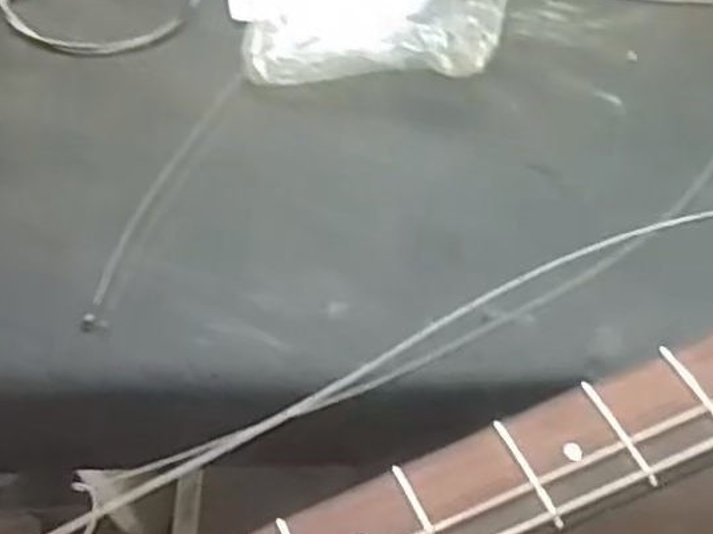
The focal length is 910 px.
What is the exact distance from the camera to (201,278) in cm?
41.9

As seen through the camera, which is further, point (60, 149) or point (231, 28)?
point (231, 28)

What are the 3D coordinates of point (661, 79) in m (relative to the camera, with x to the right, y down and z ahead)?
(0.179, -0.110, 0.525)

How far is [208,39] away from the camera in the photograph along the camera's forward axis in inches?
20.94

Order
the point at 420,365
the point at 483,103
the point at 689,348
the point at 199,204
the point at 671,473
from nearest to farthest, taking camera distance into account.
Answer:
the point at 671,473 → the point at 689,348 → the point at 420,365 → the point at 199,204 → the point at 483,103

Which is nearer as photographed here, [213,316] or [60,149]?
[213,316]

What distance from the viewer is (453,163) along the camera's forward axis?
18.49 inches

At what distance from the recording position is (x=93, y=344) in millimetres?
393

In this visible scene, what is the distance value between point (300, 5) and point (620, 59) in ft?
0.630

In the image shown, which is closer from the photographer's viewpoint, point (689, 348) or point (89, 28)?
point (689, 348)

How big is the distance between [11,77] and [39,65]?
0.017 metres

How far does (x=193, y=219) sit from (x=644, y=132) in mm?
247

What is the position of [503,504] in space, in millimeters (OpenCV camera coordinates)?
(50, 80, 301)

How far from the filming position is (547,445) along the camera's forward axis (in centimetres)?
31.5

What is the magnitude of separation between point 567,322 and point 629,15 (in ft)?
0.854

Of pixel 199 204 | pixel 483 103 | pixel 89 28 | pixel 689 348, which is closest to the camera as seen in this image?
pixel 689 348

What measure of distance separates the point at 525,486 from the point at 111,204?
24.5cm

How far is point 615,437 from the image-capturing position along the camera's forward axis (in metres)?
0.317

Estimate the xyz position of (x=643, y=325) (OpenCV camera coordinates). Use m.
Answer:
(0.130, 0.027, 0.402)

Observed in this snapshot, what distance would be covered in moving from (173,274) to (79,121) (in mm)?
117

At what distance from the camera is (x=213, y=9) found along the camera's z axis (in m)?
0.546

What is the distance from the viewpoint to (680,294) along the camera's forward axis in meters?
0.413

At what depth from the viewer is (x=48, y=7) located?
1.855 feet
